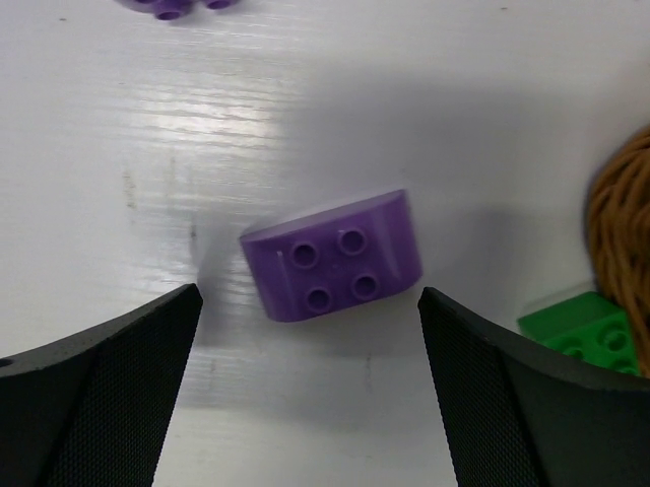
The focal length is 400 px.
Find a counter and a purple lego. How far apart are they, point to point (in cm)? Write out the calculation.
Counter: at (204, 132), depth ≈ 13.6 cm
Purple lego: at (334, 253), depth ≈ 12.9 cm
Offset in the image plane ≈ 6.1 cm
Depth offset = 13.6 − 12.9 = 0.7 cm
Straight-line distance = √(offset in the image plane² + depth offset²) = √(6.1² + 0.7²) = 6.1 cm
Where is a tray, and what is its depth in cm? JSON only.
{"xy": [620, 224], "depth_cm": 12.8}
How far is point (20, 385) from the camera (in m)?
0.064
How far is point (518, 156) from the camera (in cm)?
14.0
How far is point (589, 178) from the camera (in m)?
0.143
